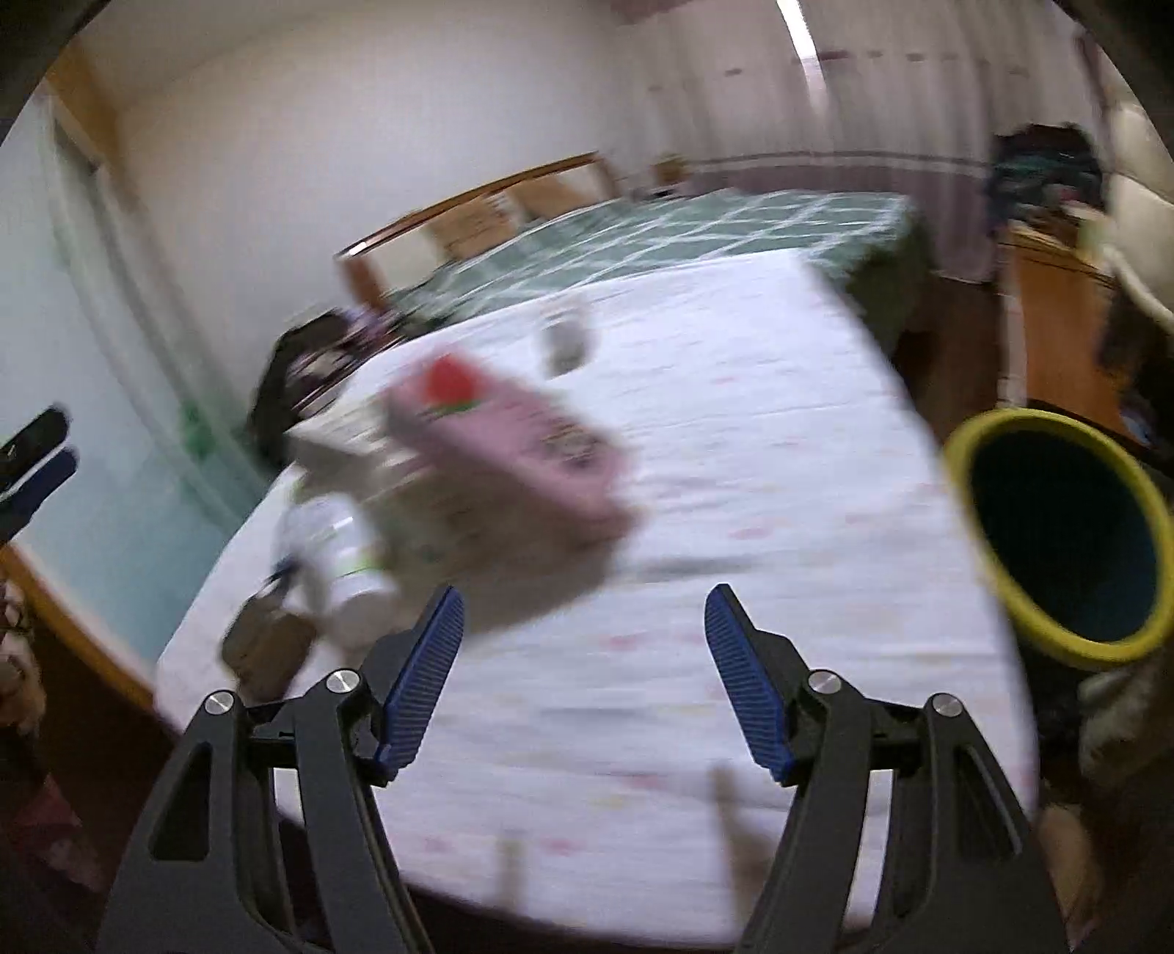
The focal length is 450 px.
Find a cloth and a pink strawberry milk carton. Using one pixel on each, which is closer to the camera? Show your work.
Cloth: pixel (585, 783), depth ≈ 13.5 cm
Pink strawberry milk carton: pixel (470, 422), depth ≈ 20.1 cm
Depths: 13.5 < 20.1
Closer: cloth
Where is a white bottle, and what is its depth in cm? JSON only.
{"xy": [336, 548], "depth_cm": 22.1}
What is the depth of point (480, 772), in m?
0.148
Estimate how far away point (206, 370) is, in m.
1.567
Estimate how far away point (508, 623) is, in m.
0.203
